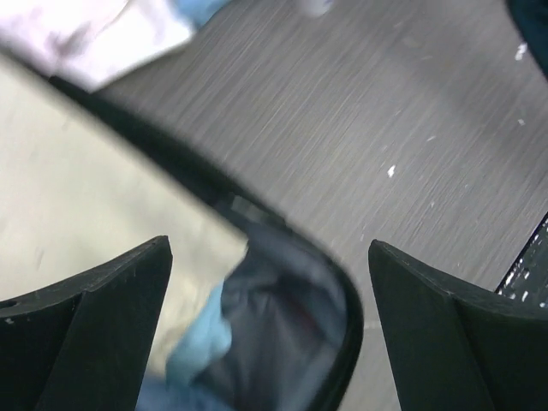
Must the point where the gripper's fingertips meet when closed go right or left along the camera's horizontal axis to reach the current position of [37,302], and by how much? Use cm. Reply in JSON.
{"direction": "left", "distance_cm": 5.2}

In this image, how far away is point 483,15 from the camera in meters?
0.41

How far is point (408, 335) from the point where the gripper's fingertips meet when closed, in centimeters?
6.7

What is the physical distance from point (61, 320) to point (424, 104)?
415 millimetres

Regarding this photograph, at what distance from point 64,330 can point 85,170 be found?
183 millimetres

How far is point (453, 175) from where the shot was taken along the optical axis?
15.53 inches

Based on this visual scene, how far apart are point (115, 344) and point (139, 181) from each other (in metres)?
0.17

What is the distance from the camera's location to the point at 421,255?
38.5 centimetres

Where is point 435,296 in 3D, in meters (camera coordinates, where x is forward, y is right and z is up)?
(0.088, 0.043, -0.024)

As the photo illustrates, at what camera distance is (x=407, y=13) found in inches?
15.40

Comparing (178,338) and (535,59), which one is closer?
(178,338)

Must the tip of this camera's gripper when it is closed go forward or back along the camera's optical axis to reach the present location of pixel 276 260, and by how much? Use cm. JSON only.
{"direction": "forward", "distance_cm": 14.2}

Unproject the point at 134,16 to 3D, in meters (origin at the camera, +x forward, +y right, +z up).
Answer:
(0.310, -0.130, 0.178)

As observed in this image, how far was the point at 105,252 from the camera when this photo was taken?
23.5cm

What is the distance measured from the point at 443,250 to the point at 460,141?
131 mm

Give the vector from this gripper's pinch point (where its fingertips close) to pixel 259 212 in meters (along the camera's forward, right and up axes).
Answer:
(0.097, -0.009, 0.013)

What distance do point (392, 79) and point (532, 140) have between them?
0.649ft

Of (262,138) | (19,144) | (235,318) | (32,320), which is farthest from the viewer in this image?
(262,138)

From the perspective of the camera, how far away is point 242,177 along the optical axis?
35.5 centimetres

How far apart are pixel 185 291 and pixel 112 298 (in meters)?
0.17

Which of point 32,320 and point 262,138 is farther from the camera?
point 262,138

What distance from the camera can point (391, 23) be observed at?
387 mm

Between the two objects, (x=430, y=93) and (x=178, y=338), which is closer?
(x=178, y=338)

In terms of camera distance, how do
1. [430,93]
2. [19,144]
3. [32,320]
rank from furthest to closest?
[430,93] → [19,144] → [32,320]

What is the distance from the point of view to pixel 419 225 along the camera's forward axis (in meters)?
0.39

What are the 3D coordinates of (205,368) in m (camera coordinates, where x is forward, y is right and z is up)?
(0.318, -0.065, -0.154)

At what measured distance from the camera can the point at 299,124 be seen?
366 millimetres
